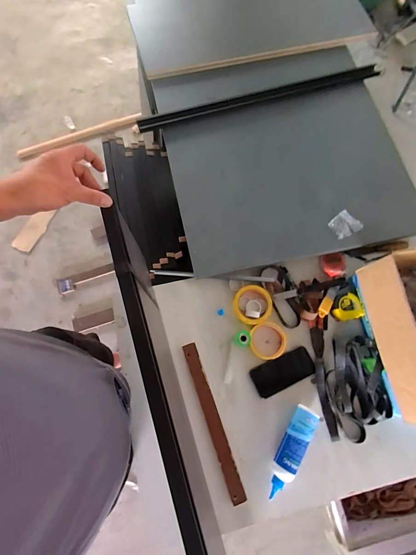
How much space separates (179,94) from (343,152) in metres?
0.507

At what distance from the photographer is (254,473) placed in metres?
0.655

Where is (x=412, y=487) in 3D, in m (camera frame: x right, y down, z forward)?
(0.583, 0.597, 0.823)

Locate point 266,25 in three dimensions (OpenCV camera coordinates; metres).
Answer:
(0.241, -1.043, 1.194)

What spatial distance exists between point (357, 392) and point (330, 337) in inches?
5.60

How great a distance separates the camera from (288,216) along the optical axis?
0.829 meters

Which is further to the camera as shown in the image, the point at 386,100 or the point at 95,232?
the point at 386,100

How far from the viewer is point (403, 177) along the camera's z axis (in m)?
0.731

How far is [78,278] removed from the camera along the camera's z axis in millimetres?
1485

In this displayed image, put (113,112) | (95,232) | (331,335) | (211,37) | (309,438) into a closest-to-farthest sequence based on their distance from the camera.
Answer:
1. (309,438)
2. (331,335)
3. (211,37)
4. (95,232)
5. (113,112)

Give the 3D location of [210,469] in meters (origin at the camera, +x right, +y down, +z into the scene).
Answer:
(0.007, 0.437, 0.658)

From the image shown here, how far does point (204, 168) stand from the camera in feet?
2.824

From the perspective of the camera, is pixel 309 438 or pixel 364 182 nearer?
pixel 309 438

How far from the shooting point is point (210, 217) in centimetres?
85.9

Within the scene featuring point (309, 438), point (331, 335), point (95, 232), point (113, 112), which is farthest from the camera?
point (113, 112)

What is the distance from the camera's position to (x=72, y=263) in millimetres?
1526

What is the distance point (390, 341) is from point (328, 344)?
5.56 inches

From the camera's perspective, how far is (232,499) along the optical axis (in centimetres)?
63.7

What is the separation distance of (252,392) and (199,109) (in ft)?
2.606

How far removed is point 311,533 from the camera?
1308 mm

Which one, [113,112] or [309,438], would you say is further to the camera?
[113,112]

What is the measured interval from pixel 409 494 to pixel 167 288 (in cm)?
89.9

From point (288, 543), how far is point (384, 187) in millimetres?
1512
